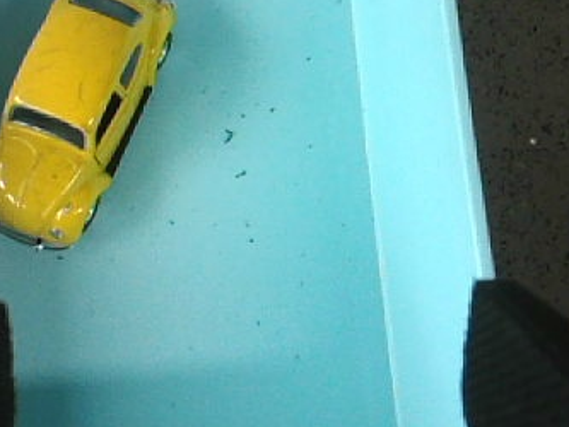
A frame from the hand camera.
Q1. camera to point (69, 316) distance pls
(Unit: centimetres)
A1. Approximately 32.2 centimetres

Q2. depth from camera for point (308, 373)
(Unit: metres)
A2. Approximately 0.322 metres

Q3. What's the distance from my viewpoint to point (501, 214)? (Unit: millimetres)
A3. Approximately 342 millimetres

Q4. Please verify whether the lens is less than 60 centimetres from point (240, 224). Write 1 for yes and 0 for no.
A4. 1

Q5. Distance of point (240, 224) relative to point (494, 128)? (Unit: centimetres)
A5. Approximately 11.3 centimetres

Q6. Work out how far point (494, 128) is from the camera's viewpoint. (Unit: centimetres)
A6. Approximately 34.8 centimetres

